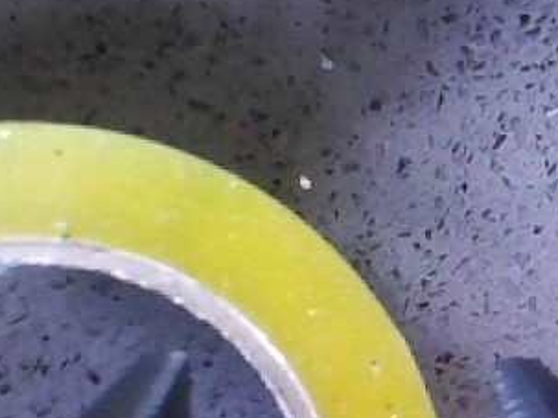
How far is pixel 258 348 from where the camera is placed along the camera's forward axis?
113 mm

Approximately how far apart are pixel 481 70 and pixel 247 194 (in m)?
0.070

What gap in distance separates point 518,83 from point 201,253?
0.272 ft

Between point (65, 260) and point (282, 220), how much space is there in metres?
0.027

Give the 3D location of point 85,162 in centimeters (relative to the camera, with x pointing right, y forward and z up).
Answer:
(-2.4, 11.3, 0.6)

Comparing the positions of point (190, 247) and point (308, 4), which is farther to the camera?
point (308, 4)

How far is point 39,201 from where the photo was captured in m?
0.111

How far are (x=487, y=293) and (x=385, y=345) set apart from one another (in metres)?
0.059

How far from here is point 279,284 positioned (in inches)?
4.50

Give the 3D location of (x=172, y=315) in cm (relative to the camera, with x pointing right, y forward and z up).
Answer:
(-1.9, 16.2, -1.9)

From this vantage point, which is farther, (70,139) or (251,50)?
(251,50)

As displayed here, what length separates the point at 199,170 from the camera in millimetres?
116

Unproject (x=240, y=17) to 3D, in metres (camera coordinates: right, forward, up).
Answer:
(-0.007, 0.164, 0.035)

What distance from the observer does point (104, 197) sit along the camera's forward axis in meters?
0.113

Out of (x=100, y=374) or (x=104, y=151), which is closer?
(x=104, y=151)

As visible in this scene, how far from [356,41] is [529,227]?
48 mm

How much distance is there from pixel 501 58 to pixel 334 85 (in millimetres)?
32

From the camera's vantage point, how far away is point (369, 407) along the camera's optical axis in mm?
114

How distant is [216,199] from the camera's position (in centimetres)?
11.5

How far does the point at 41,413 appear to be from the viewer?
161 millimetres

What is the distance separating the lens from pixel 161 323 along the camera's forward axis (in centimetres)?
16.2
